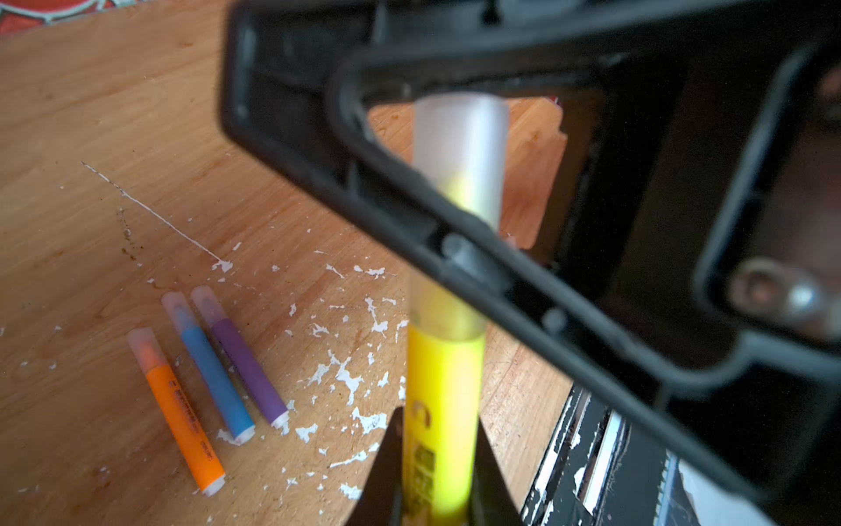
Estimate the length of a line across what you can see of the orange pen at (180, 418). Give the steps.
Real size ≈ 13.3 cm
Edges: (135, 329), (217, 490)
Size in pixels = √((217 - 135)² + (490 - 329)²) = 181 px
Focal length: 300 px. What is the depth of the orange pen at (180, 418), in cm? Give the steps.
Distance from the camera = focal length × real size / size in pixels = 300 × 13.3 / 181 = 22.0 cm
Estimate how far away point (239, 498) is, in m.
0.22
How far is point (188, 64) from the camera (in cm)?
37.0
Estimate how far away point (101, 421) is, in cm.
21.9
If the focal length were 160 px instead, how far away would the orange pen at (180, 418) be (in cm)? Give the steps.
Distance from the camera = focal length × real size / size in pixels = 160 × 13.3 / 181 = 11.8 cm
